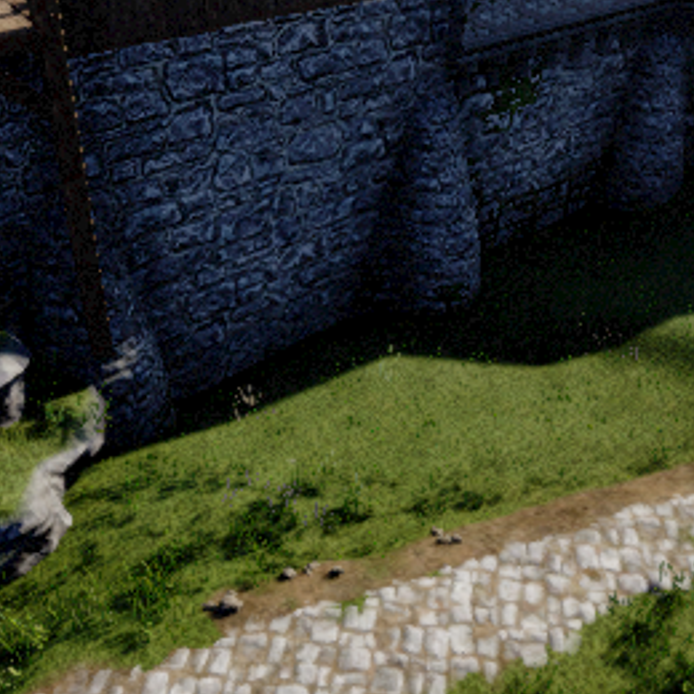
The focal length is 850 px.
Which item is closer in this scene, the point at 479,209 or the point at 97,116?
the point at 97,116

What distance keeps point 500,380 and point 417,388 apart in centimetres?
187

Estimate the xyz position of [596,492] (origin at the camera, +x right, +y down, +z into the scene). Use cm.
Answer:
(427, 239, 1475)

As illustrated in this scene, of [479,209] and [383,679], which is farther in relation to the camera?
[479,209]

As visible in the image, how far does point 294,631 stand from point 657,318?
38.0ft

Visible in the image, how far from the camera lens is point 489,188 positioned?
2184cm

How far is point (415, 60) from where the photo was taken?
17.8 m

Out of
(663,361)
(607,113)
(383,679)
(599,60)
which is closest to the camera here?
(383,679)

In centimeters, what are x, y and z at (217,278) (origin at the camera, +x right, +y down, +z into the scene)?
(-267, -151, 1787)

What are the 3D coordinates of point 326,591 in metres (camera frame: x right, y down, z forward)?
(-0.25, 3.34, 12.53)

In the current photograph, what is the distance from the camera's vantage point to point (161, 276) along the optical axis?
55.6 feet

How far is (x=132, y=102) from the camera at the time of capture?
14438mm

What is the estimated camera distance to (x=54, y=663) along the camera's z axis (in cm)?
1181

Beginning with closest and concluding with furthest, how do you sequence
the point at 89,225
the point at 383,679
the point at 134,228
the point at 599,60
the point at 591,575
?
the point at 383,679, the point at 591,575, the point at 89,225, the point at 134,228, the point at 599,60

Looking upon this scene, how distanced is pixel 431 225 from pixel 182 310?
19.7 feet

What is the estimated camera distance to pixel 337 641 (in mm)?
11807

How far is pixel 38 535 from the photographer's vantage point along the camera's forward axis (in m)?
13.7

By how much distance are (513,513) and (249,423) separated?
566cm

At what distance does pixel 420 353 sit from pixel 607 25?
31.4ft

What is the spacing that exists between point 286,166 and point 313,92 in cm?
164

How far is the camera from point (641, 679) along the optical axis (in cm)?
1142

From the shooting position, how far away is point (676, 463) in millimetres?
15363
